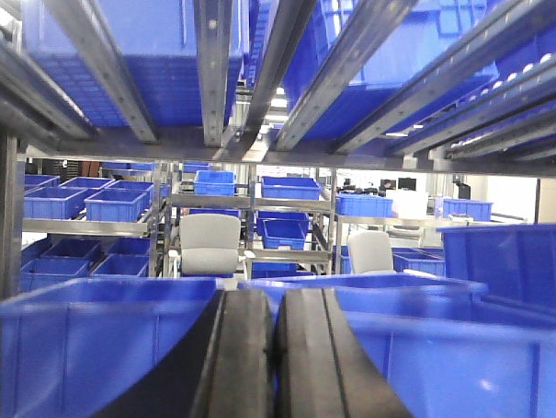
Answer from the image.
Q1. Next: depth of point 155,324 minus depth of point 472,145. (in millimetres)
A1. Estimated -407 mm.

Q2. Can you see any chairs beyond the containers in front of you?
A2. Yes, two.

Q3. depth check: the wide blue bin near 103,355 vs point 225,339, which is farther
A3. I think the wide blue bin near 103,355.

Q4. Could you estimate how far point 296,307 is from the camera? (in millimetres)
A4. The depth is 106 mm.

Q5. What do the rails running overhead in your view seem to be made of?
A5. Metal

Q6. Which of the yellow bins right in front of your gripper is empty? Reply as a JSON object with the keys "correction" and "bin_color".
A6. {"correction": "The bins right in front of the gripper are not yellow.", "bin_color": "blue"}

